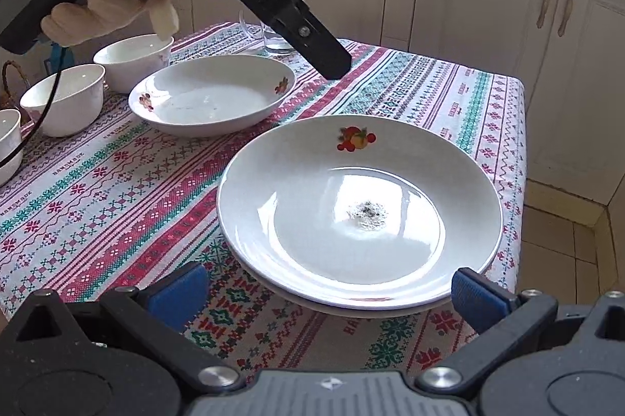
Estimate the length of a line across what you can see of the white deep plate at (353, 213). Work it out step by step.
Actual size ~ 17.0 cm
Opposite edges: (217, 204), (501, 221)
Apparent size = sqrt((501 - 217)**2 + (221 - 204)**2) = 285 px
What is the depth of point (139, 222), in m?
0.259
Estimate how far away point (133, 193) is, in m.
0.285
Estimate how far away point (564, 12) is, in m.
0.766
